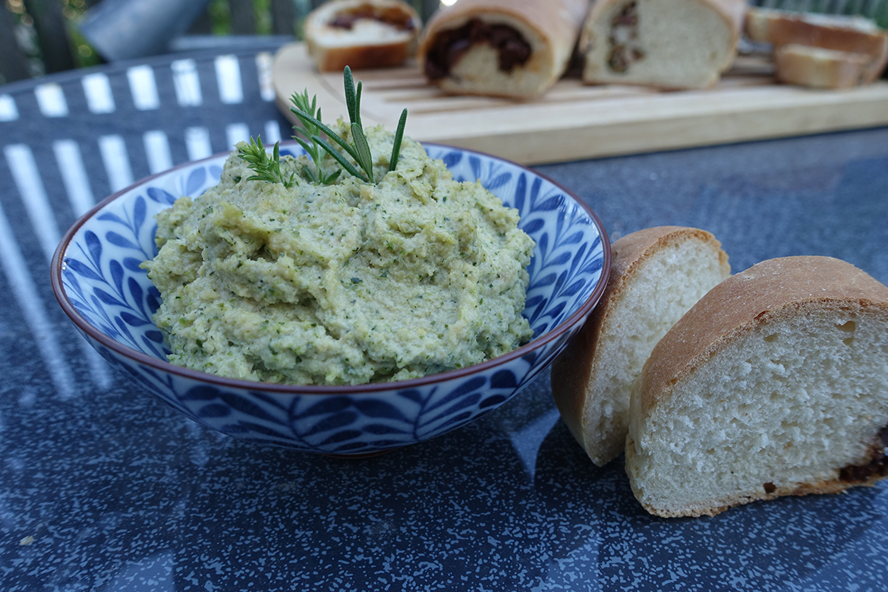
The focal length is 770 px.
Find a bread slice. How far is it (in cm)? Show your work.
Location: (631, 329)
Endpoints: (573, 432), (686, 228)
Size in the image = sqrt((686 - 573)**2 + (432 - 228)**2) = 233 px
Real size ~ 7.1 cm
Depth = focal length * real size / size in the image = 770 * 7.1 / 233 = 23.5 cm
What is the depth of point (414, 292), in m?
0.210
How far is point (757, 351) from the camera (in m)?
0.210
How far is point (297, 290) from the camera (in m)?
0.199
